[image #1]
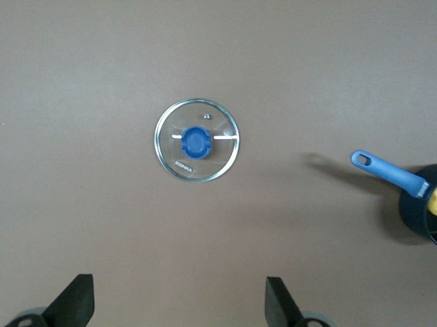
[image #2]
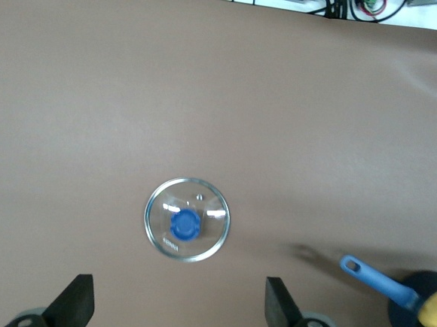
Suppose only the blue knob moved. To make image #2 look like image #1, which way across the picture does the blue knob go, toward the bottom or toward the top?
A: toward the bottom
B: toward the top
B
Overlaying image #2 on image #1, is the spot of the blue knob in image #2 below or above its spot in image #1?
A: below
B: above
A
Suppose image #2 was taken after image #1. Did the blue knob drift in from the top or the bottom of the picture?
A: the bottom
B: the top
B
